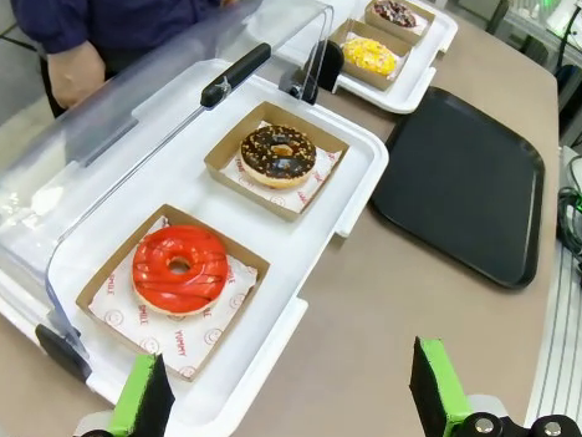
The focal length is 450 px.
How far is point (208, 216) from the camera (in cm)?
49.7
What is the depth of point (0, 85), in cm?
169.4
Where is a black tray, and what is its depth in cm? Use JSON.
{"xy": [461, 183], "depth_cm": 61.8}
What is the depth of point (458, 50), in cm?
87.2
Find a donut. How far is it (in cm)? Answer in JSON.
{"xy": [180, 264], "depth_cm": 43.8}
